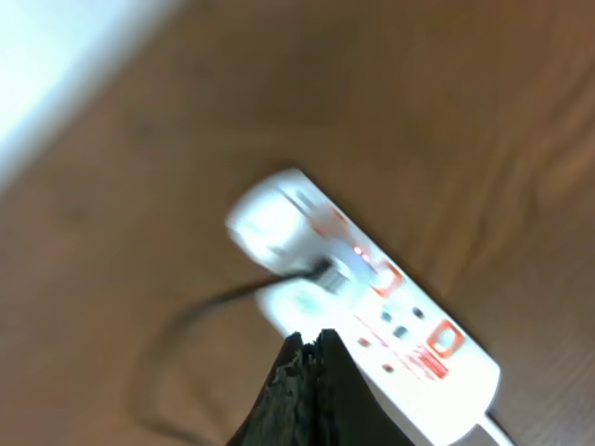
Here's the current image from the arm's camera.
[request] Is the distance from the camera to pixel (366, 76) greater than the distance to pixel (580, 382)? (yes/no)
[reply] Yes.
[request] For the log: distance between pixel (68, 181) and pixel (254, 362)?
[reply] 23.6 centimeters.
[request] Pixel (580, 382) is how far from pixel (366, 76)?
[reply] 26.5 centimeters.
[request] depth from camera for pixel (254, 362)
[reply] 31.2 centimeters.
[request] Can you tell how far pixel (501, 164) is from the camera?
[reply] 29.0 centimeters.
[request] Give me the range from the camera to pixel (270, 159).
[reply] 32.9 centimeters.
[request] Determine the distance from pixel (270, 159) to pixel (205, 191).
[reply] 6.2 centimeters.
